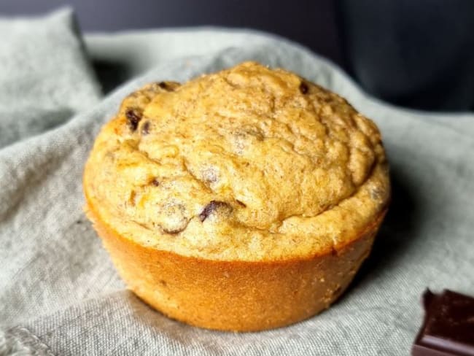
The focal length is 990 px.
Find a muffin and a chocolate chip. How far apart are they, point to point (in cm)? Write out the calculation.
Muffin: at (236, 195), depth ≈ 22.3 cm
Chocolate chip: at (211, 209), depth ≈ 22.0 cm
Difference across the image ≈ 0.6 cm
Depth difference = 22.3 - 22.0 = 0.3 cm
Total distance = sqrt(difference across the image^2 + depth difference^2) = sqrt(0.6^2 + 0.3^2) = 0.7 cm
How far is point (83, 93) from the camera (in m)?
0.32
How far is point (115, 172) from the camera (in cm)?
23.3
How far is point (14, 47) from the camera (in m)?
0.33
